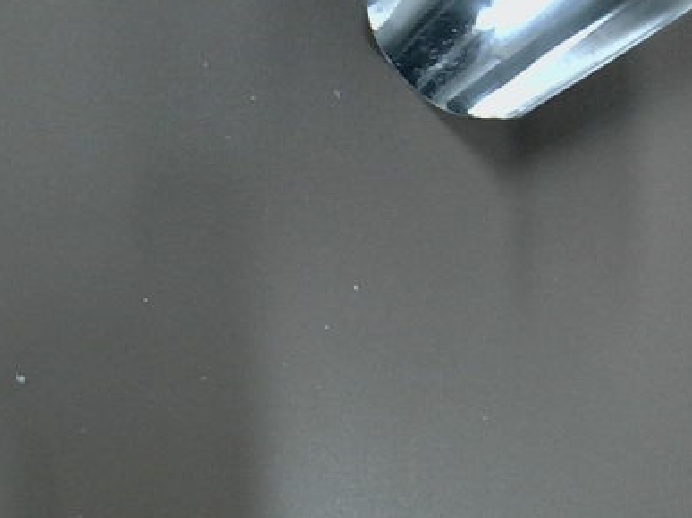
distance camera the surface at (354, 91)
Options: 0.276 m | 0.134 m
0.276 m

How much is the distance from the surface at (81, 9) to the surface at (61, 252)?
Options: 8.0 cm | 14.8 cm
8.0 cm

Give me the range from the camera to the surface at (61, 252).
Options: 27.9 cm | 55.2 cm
27.9 cm

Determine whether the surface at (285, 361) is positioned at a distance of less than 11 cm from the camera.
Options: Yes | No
No

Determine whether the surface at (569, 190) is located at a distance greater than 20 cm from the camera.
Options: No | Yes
Yes

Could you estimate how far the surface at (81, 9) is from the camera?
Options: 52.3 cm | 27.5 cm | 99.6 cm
27.5 cm

